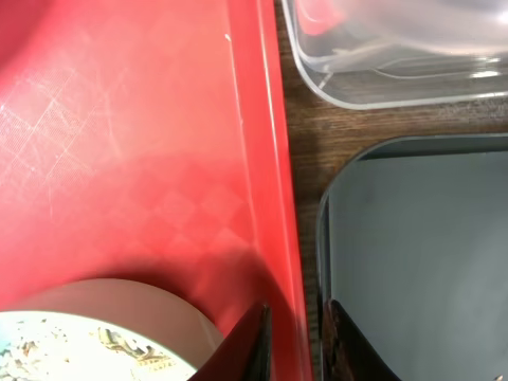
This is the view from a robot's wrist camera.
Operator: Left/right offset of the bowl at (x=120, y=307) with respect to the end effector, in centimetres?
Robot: Left 5.9 cm.
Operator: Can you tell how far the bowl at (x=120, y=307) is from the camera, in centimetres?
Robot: 11.5 cm.
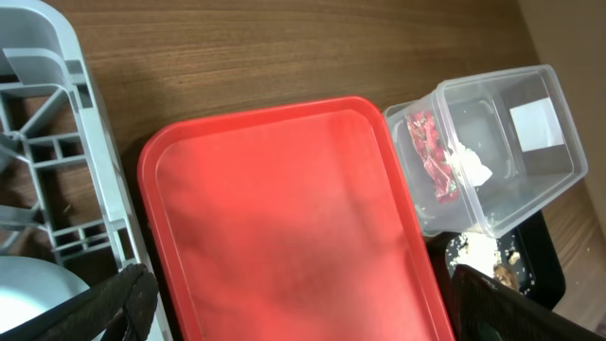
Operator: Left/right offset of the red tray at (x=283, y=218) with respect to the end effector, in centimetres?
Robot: Left 2.1 cm.
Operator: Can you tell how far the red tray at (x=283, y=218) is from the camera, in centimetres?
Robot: 32.6 cm.
